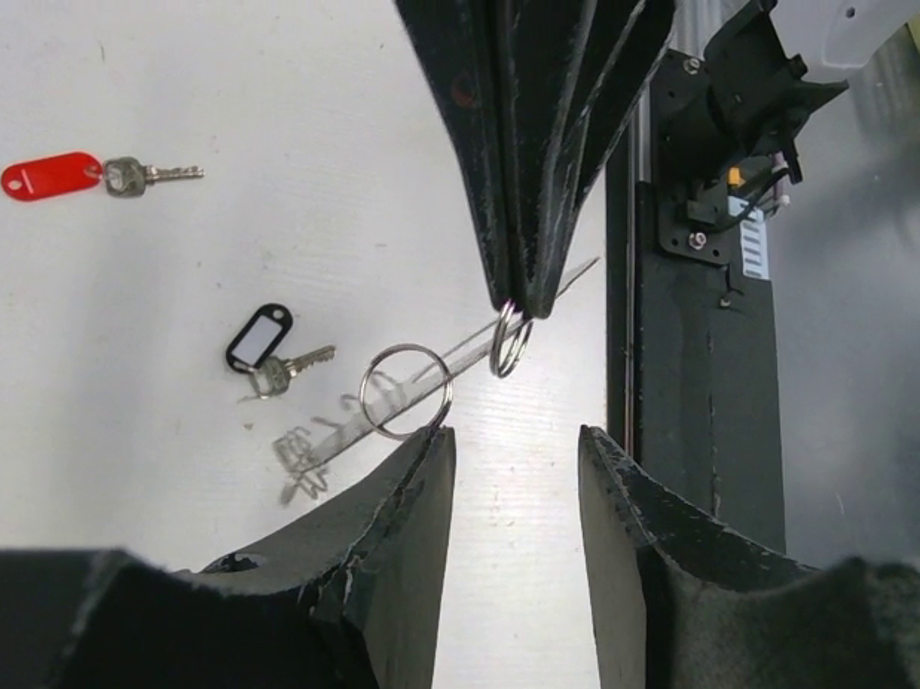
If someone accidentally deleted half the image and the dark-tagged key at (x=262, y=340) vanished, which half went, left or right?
Left

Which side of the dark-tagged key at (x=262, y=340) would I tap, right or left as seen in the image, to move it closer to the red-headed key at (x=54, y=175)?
Right

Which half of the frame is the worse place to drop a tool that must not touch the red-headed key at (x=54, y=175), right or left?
Left

